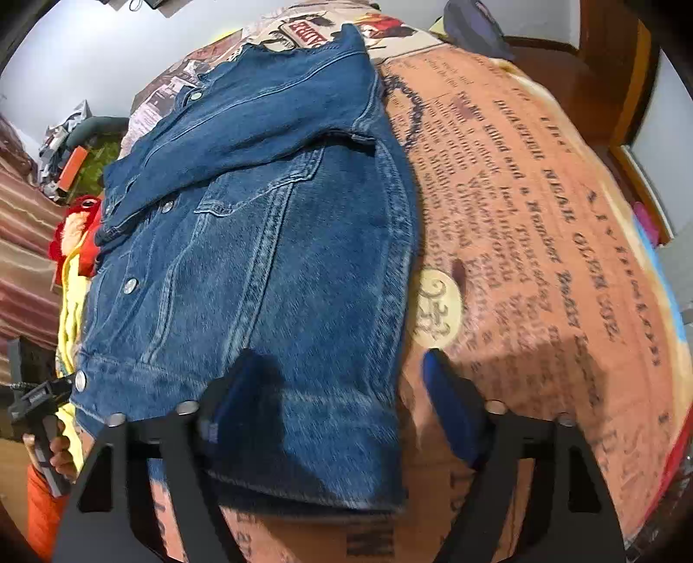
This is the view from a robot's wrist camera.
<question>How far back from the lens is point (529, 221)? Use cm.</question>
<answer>~11.1 centimeters</answer>
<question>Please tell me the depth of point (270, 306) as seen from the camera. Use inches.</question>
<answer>~5.0 inches</answer>
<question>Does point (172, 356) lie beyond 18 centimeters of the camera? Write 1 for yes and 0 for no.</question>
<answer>0</answer>
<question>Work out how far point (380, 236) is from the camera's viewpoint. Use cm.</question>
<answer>~13.2 centimeters</answer>
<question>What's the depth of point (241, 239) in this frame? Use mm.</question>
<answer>~151 millimeters</answer>
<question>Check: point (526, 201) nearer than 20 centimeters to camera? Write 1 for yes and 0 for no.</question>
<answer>1</answer>
